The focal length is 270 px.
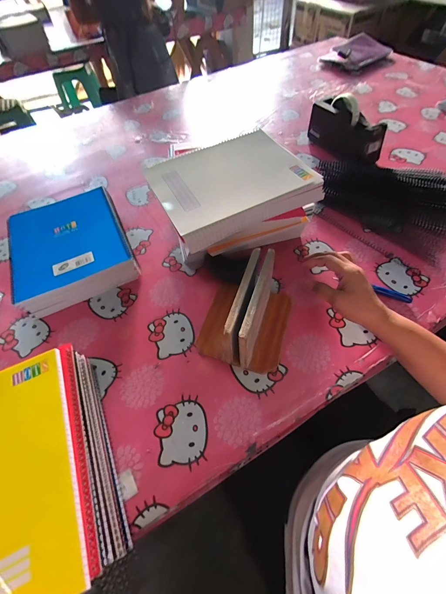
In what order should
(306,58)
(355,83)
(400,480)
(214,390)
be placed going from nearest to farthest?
(400,480), (214,390), (355,83), (306,58)

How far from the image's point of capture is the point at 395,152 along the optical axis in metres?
0.721

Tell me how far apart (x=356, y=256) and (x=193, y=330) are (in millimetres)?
350

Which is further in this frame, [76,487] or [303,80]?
[303,80]

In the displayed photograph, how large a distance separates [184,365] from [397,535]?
315 millimetres

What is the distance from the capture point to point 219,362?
433mm

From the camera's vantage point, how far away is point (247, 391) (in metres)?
0.408

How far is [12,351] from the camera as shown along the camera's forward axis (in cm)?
46.7

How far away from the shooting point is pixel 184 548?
788 mm

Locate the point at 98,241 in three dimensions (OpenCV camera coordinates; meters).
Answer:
(-0.237, -0.107, 0.517)

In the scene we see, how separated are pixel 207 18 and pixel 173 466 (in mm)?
2159

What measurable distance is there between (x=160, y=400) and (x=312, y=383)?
0.755ft

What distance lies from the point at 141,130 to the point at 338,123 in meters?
0.594

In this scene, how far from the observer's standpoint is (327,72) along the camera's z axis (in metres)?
1.032

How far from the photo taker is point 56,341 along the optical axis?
47.3cm

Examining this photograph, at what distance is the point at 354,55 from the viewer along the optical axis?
3.615ft

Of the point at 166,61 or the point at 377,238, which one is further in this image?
the point at 166,61

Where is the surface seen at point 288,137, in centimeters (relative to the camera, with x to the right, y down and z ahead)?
(19.1, -46.6, 79.3)

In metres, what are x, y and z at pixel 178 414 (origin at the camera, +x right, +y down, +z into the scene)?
(-0.064, 0.172, 0.396)

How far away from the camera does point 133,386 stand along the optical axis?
1.382 ft

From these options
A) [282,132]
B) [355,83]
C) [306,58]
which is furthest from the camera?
[306,58]

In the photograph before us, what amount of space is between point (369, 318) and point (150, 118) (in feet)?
3.130

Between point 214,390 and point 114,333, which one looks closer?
point 214,390
